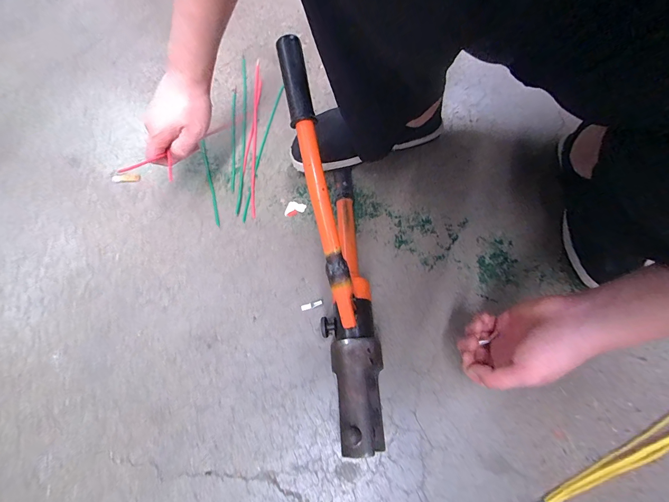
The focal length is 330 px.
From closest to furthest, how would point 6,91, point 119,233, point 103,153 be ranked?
point 119,233, point 103,153, point 6,91

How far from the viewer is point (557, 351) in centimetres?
29.9

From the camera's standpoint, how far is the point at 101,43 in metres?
0.683

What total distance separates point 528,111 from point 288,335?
0.590 m

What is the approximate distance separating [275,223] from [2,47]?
2.387 ft

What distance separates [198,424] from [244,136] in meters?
0.459

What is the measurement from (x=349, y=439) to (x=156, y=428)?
0.251m

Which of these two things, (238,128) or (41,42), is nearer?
(238,128)

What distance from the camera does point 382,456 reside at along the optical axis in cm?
39.0

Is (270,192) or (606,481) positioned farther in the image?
(270,192)

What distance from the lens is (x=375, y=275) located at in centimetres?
48.4

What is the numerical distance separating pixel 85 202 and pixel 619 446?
0.820 metres

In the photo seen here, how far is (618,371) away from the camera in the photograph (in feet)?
1.394

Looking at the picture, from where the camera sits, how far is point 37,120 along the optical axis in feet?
1.962

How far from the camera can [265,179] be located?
551mm

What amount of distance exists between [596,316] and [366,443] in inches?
10.10

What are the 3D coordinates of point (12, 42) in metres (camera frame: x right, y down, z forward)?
(-0.677, -0.439, 0.686)

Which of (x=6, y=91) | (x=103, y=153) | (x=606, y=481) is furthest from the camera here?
(x=6, y=91)

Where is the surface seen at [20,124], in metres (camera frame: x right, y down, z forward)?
(-0.573, -0.231, 0.596)

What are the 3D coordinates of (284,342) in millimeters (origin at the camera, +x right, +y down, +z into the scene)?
(-69, 125, 444)

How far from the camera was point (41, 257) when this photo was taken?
1.650ft

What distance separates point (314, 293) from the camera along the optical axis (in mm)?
473

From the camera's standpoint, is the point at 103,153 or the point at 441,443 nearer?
the point at 441,443
